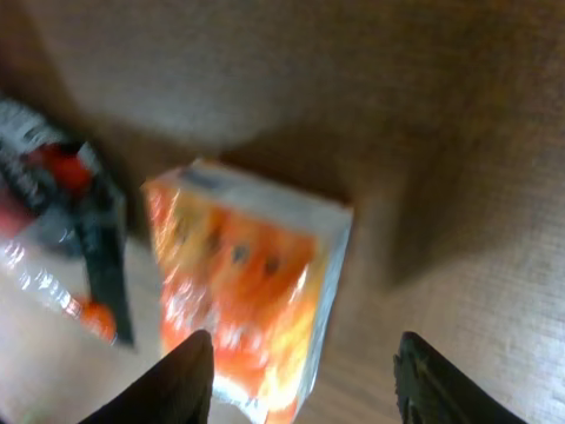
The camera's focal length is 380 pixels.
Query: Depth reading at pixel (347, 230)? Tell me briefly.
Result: The camera is separated from pixel (347, 230) by 101 mm.
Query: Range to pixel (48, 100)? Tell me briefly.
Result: Looking through the camera, pixel (48, 100) is about 153 mm away.
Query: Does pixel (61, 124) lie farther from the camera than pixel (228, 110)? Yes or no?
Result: yes
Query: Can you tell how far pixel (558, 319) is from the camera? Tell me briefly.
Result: Relative to the camera, pixel (558, 319) sits at a depth of 87 mm.
